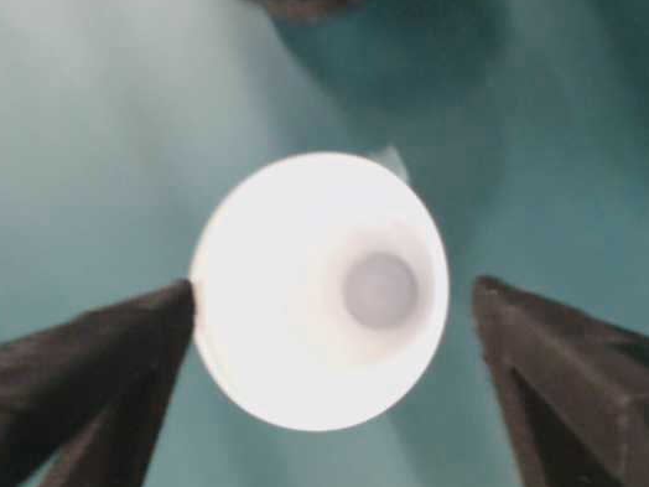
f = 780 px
Operator: What is the distance between the camera and the spot at pixel [152, 485]? In centimetres, please.
Robot: About 32 centimetres.
Operator: Based on this photo, what's the distance between the spot at pixel [445, 445] and the spot at pixel [183, 443]? In centimetres, please.
Robot: About 11 centimetres.
Operator: At what distance from the camera does the spot at pixel [472, 473] appear? In centimetres, please.
Robot: About 28 centimetres.
Operator: Tell me the distance between the spot at pixel [387, 413] and the spot at pixel [332, 478]. In centimetres, please.
Robot: About 3 centimetres.
